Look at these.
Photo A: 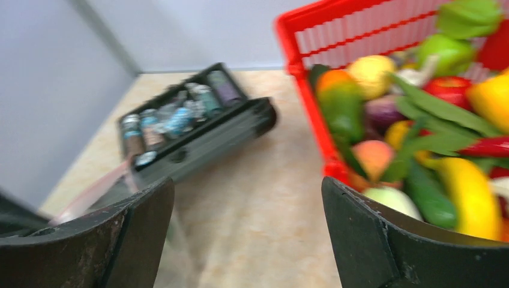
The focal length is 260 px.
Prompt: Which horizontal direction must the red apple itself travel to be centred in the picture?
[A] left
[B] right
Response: A

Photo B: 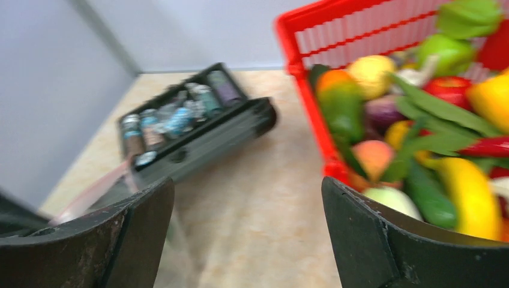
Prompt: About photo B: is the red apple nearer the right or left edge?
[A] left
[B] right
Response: B

